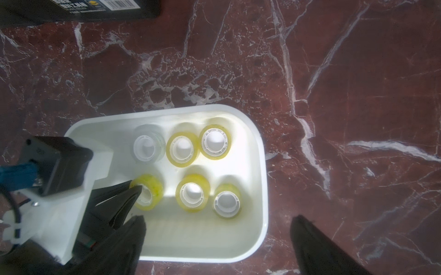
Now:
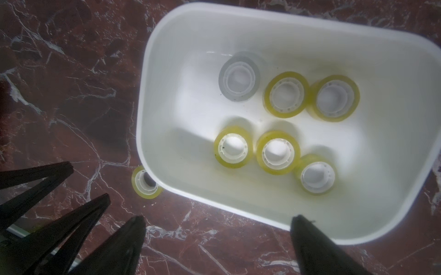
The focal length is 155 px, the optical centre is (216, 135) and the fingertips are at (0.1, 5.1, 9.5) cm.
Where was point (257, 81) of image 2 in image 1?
[158, 145]
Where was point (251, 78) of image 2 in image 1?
[153, 143]
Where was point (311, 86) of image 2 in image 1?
[198, 136]
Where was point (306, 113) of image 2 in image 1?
[202, 155]
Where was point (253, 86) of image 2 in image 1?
[156, 150]
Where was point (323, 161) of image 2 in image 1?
[226, 189]
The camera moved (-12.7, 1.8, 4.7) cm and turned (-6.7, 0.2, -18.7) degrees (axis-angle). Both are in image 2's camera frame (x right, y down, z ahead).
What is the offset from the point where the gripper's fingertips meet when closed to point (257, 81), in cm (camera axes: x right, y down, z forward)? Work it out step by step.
In image 1: (158, 145)
Lens distortion: small
With the camera's turn undone = (158, 145) rotated by (6.7, -0.2, 18.7) degrees = (160, 108)
Shift in x = 160 - 257 = -97 px
Pixels from centre = 160 - 216 = -56 px
Depth = (focal length * move right - pixels from centre * move ahead) / shift = (155 * (-12.7) - (-56) * 4.7) / (-97) = (-1968.5 - (-263.2)) / (-97) = -1705.3 / (-97) = 17.6 cm
Right of the camera: about 4.6 cm
Down from the camera: about -5.6 cm
Offset = (right, down, depth) - fingertips = (4.6, -5.6, 17.6) - (0.1, 5.1, 9.5) = (4.5, -10.7, 8.1) cm
Between the fingers? no
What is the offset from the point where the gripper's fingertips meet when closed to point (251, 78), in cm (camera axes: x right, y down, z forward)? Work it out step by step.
In image 1: (153, 143)
Lens distortion: small
With the camera's turn undone = (153, 143) rotated by (6.7, -0.2, 18.7) degrees = (156, 104)
Shift in x = 156 - 251 = -95 px
Pixels from centre = 156 - 216 = -60 px
Depth = (focal length * move right - pixels from centre * move ahead) / shift = (155 * (-12.7) - (-60) * 4.7) / (-95) = (-1968.5 - (-282)) / (-95) = -1686.5 / (-95) = 17.8 cm
Right of the camera: about 4.0 cm
Down from the camera: about -6.1 cm
Offset = (right, down, depth) - fingertips = (4.0, -6.1, 17.8) - (0.1, 5.1, 9.5) = (3.9, -11.2, 8.3) cm
Between the fingers? no
